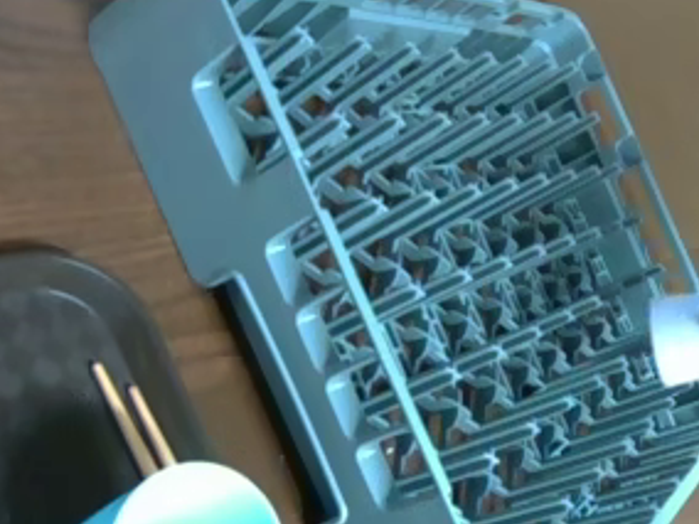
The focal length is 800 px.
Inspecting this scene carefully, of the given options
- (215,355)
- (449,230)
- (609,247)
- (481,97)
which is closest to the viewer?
(215,355)

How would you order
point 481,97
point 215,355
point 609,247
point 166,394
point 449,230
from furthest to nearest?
1. point 609,247
2. point 481,97
3. point 449,230
4. point 215,355
5. point 166,394

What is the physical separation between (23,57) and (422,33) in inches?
12.05

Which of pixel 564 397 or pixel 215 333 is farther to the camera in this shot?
pixel 564 397

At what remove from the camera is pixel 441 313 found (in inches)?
23.32

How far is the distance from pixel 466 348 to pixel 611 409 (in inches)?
7.61

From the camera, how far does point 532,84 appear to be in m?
0.778

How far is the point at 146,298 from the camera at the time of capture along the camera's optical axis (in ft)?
1.487

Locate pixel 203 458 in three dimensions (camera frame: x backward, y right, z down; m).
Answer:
(-0.426, -0.072, 0.101)

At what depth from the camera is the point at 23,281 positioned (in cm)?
40.9

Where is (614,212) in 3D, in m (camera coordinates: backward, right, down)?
(-0.789, 0.269, -0.052)

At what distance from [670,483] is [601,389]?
0.343ft

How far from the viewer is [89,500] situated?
1.267 ft

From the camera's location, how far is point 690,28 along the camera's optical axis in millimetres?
909

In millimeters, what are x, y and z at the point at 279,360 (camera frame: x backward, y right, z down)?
(-447, -35, 54)

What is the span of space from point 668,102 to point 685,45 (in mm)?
68

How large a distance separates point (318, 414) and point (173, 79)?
0.194 m

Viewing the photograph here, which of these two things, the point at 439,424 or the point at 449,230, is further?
the point at 449,230

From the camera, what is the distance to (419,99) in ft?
2.222

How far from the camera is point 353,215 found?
1.768 ft

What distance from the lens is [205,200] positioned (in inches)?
18.18

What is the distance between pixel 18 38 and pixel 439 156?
311 millimetres

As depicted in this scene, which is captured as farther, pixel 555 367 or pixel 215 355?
pixel 555 367
